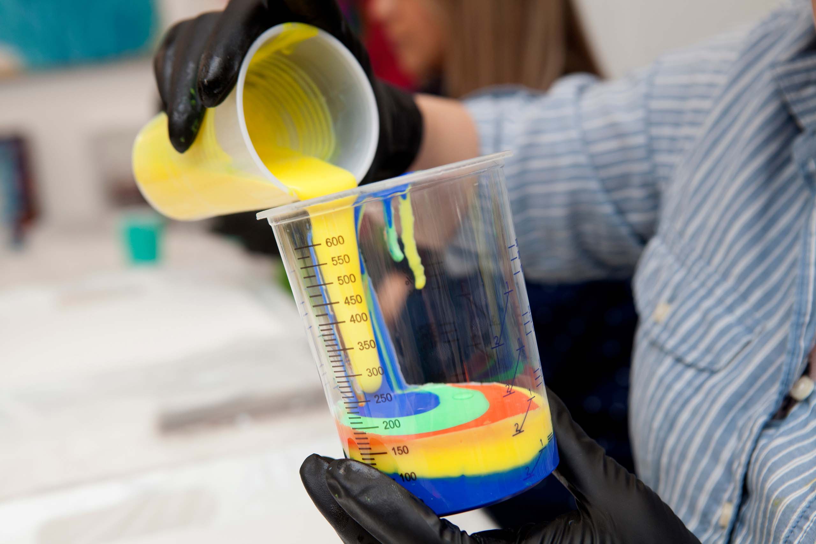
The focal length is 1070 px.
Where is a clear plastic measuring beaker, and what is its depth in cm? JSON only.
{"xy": [424, 332], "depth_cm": 37.0}
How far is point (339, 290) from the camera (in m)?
0.368
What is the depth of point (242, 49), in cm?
41.0
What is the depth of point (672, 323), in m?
0.519
